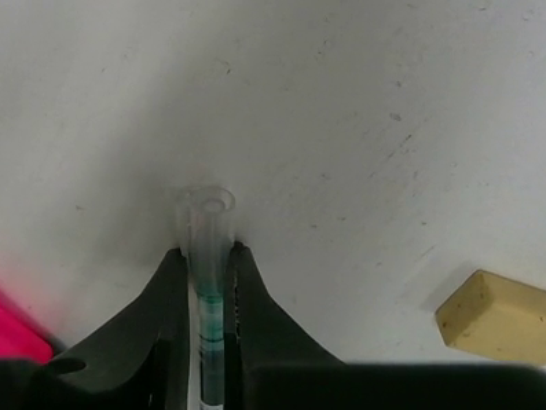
> At what distance from the camera does the spot at (99, 116) appear? Use inches. Roughly is fine.
The camera is separated from the spot at (99, 116) by 5 in.
> How far from the camera would you say the spot at (539, 47) is? Use inches. Roughly is fine.
The camera depth at the spot at (539, 47) is 5 in.
> For my depth test, please say which of the spot at (417, 318) and the spot at (267, 299) is the farther object.
Of the spot at (417, 318) and the spot at (267, 299), the more remote from the camera is the spot at (417, 318).
> The spot at (420, 251): less than 12 in from camera? Return a boolean.
true
> Distance of the spot at (267, 299) relative to the spot at (99, 116)? Use inches. Roughly is fine.
The spot at (99, 116) and the spot at (267, 299) sit about 2 in from each other.
> what's the real distance the spot at (539, 47) to the spot at (438, 35)
Use inches. Roughly is fine.
A string stretched from the spot at (539, 47) to the spot at (438, 35) would measure 1 in.
> Taking 10 in as the threshold, is the spot at (438, 35) beyond it from the camera? Return a boolean.
false
